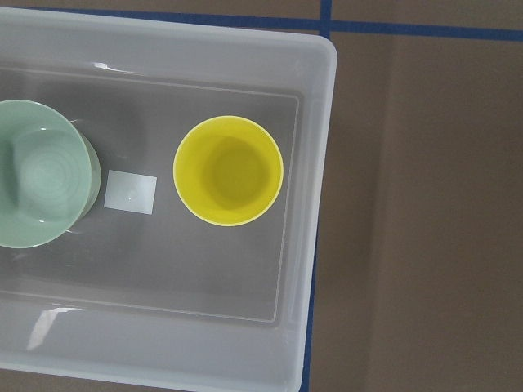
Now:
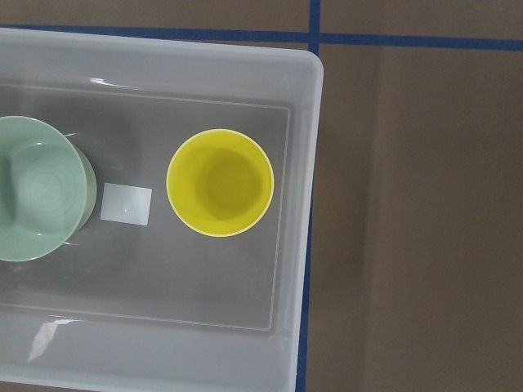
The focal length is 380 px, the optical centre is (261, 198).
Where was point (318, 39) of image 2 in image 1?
[329, 27]
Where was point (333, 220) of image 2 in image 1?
[340, 212]
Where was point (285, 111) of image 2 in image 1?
[294, 100]
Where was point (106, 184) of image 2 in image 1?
[111, 172]
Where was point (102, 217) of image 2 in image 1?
[106, 205]
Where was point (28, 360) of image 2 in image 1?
[27, 348]
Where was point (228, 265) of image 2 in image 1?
[233, 256]
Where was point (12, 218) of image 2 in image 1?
[15, 204]
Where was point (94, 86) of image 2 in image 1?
[99, 72]
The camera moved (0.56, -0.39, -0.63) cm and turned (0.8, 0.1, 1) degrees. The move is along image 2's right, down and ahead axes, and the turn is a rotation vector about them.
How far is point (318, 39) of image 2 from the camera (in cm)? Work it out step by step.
Same point in image 1: (329, 27)
Lens distortion: small
With the camera's turn undone = (329, 27) rotated by (-0.8, -0.1, -1) degrees = (325, 32)
Parallax in x = 325 - 318 = 7 px, too small to triangulate
Estimated depth ~ 35.0 cm
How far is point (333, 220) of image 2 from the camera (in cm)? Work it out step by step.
Same point in image 1: (340, 212)
Lens distortion: small
With the camera's turn undone = (340, 212) rotated by (-0.8, -0.1, -1) degrees = (340, 216)
Parallax in x = 340 - 333 = 7 px, too small to triangulate
Estimated depth ~ 35.1 cm
